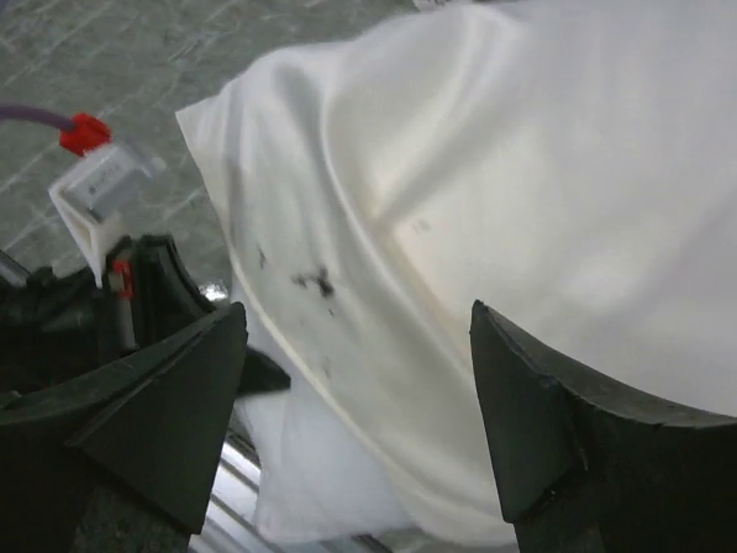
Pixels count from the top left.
> Moving the pillowcase near (524, 170) away from the photo's centre by pulling: which side is the puller on, right or left? Return JSON.
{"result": "right"}
> The pillowcase near (524, 170) would end up on which side, right or left, if the picture were turned through 180°? Return JSON.
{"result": "left"}
